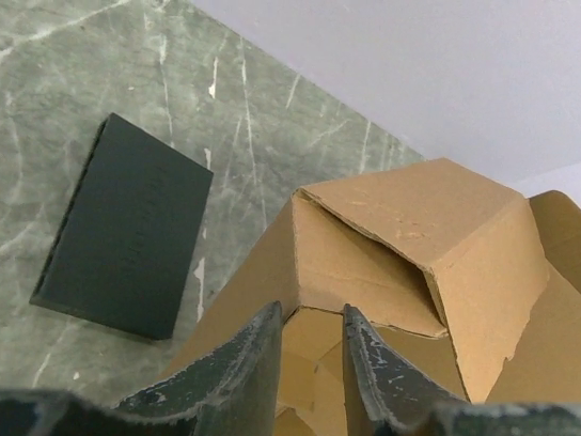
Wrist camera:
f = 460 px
Turning the image 90 degrees clockwise, in which half would the black rectangle land, top or bottom?

top

If I pad the canvas so the box seen at (493,285) ends up centred, which side needs no padding, right or left?

left

Which image direction, left or right, takes a centred tool away from the box seen at (493,285)?

left

